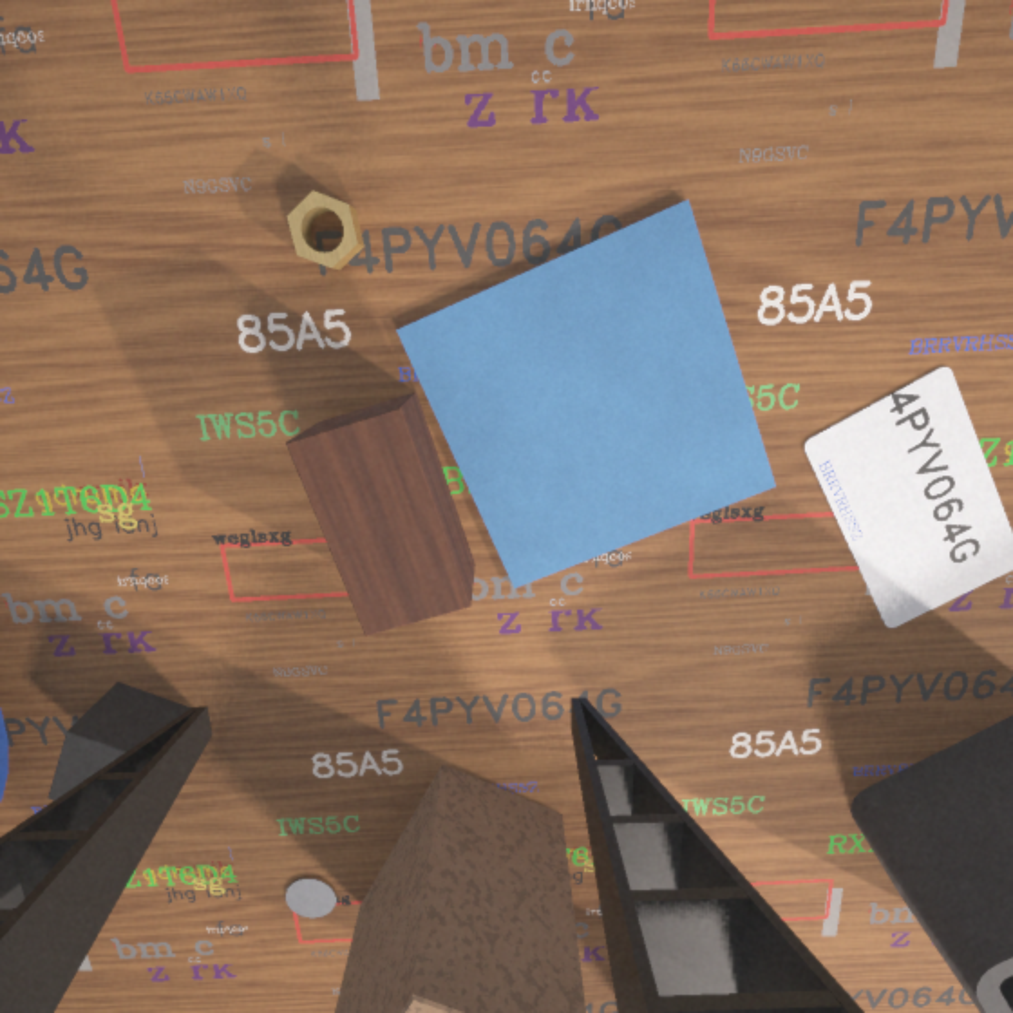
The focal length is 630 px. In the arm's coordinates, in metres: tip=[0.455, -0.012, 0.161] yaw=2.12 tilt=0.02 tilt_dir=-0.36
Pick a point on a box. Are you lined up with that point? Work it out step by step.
Box: at (469, 910)
Going straight down, the gripper lands at: (425, 588)
Error right in the image ~ 0.012 m
Error up in the image ~ -0.103 m
Image right, in the arm's axes = (cos(yaw), sin(yaw)) = (cos(2.12), sin(2.12)) = (-0.522, 0.853)
Image up, in the arm's axes = (-sin(yaw), cos(yaw)) = (-0.853, -0.522)
Move = error right * image right + error up * image up = 0.012 * (-0.522, 0.853) + (-0.103) * (-0.853, -0.522) = (0.082, 0.064) m
Target = tip + move = (0.455, -0.012) + (0.082, 0.064) = (0.537, 0.052) m
Distance to move = sqrt(0.082**2 + 0.064**2) = 0.104 m
Lined up (within 0.02 m)? 0.104 >= 0.02, so no
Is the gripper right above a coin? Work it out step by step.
Coin: at (312, 896)
Going straight down, the gripper lands at: (425, 588)
Error right in the image ~ -0.062 m
Error up in the image ~ -0.165 m
Image right, in the arm's axes = (cos(yaw), sin(yaw)) = (cos(2.12), sin(2.12)) = (-0.522, 0.853)
Image up, in the arm's axes = (-sin(yaw), cos(yaw)) = (-0.853, -0.522)
Move = error right * image right + error up * image up = -0.062 * (-0.522, 0.853) + (-0.165) * (-0.853, -0.522) = (0.173, 0.033) m
Target = tip + move = (0.455, -0.012) + (0.173, 0.033) = (0.628, 0.021) m
Distance to move = sqrt(0.173**2 + 0.033**2) = 0.176 m
Lined up (within 0.02 m)? 0.176 >= 0.02, so no
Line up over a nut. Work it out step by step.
Nut: at (304, 230)
Going straight down, the gripper lands at: (425, 588)
Error right in the image ~ -0.036 m
Error up in the image ~ 0.108 m
Image right, in the arm's axes = (cos(yaw), sin(yaw)) = (cos(2.12), sin(2.12)) = (-0.522, 0.853)
Image up, in the arm's axes = (-sin(yaw), cos(yaw)) = (-0.853, -0.522)
Move = error right * image right + error up * image up = -0.036 * (-0.522, 0.853) + 0.108 * (-0.853, -0.522) = (-0.073, -0.087) m
Target = tip + move = (0.455, -0.012) + (-0.073, -0.087) = (0.382, -0.099) m
Distance to move = sqrt((-0.073)**2 + (-0.087)**2) = 0.114 m
Lined up before the move (within 0.02 m)? 0.114 >= 0.02, so no
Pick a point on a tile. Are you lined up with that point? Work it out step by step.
Tile: at (594, 397)
Going straight down, the gripper lands at: (425, 588)
Error right in the image ~ 0.056 m
Error up in the image ~ 0.055 m
Image right, in the arm's axes = (cos(yaw), sin(yaw)) = (cos(2.12), sin(2.12)) = (-0.522, 0.853)
Image up, in the arm's axes = (-sin(yaw), cos(yaw)) = (-0.853, -0.522)
Move = error right * image right + error up * image up = 0.056 * (-0.522, 0.853) + 0.055 * (-0.853, -0.522) = (-0.076, 0.019) m
Target = tip + move = (0.455, -0.012) + (-0.076, 0.019) = (0.379, 0.007) m
Distance to move = sqrt((-0.076)**2 + 0.019**2) = 0.078 m
Lined up (within 0.02 m)? 0.078 >= 0.02, so no
